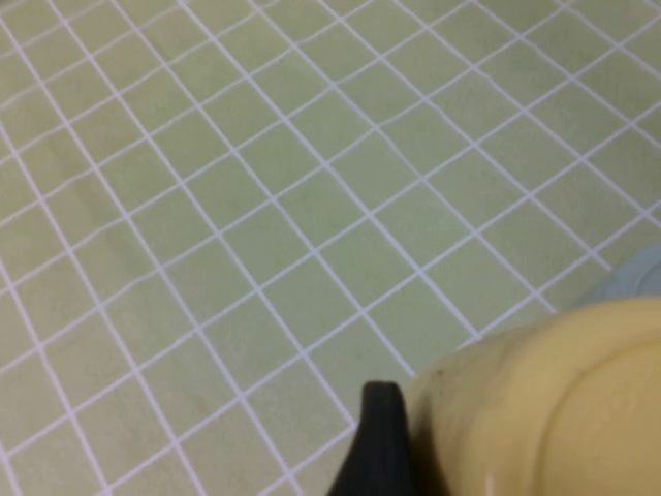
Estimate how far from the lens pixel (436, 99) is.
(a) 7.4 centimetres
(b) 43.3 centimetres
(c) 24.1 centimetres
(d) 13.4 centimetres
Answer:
(b) 43.3 centimetres
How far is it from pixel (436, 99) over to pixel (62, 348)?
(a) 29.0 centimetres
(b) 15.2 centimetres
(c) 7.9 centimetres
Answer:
(a) 29.0 centimetres
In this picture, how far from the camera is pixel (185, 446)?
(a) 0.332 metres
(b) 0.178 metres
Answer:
(a) 0.332 metres
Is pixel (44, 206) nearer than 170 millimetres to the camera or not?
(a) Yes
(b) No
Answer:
(b) No
